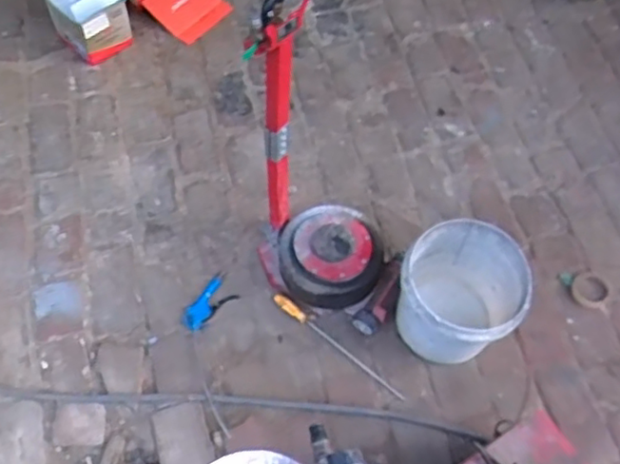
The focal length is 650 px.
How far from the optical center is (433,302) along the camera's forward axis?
1649mm

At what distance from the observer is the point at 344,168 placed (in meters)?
1.763

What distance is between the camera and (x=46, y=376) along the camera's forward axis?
1461mm

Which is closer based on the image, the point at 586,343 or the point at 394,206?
the point at 586,343

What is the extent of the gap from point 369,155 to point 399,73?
31.9 cm

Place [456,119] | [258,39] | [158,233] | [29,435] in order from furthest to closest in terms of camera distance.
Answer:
1. [456,119]
2. [158,233]
3. [29,435]
4. [258,39]

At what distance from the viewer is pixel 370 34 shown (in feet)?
6.628

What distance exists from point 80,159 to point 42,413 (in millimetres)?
667

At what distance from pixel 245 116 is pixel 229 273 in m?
0.487

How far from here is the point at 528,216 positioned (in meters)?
1.715

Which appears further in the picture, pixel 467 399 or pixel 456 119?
pixel 456 119

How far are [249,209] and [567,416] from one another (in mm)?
902

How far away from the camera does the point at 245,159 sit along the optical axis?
5.751 feet

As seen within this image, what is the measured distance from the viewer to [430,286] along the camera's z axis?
162.6 centimetres

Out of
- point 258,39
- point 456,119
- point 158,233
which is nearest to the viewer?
point 258,39

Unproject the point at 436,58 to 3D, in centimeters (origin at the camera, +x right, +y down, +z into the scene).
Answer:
(38.7, -52.9, 197.9)

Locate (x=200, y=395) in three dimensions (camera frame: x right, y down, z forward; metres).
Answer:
(-0.244, 0.363, 1.445)

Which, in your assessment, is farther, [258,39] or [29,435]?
[29,435]

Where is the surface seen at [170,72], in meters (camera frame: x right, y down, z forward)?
(-0.406, -0.464, 1.890)

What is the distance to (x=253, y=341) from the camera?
150.7cm

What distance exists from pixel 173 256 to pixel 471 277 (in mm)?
723

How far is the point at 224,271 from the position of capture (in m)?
1.581

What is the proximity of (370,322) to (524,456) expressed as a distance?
0.463 meters
